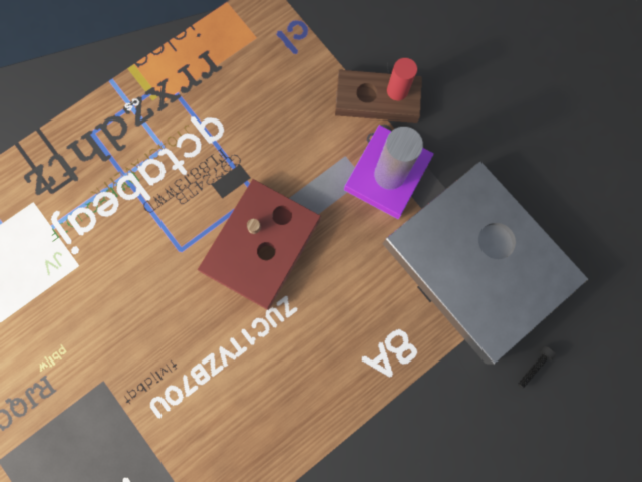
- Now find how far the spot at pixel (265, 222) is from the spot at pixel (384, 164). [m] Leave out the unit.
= 0.105
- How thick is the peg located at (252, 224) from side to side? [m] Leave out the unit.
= 0.010
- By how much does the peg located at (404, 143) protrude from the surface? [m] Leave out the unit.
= 0.069
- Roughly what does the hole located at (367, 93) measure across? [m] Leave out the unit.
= 0.018
